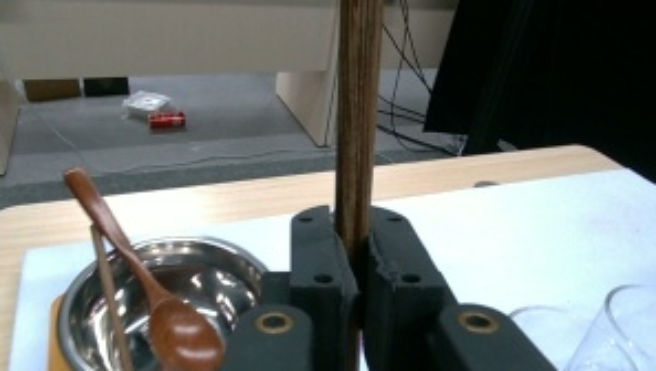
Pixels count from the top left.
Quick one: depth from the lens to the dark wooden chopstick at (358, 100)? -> 3.5in
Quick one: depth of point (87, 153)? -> 68.2in
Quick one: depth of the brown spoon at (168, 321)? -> 12.0in
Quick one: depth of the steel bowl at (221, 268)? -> 13.5in
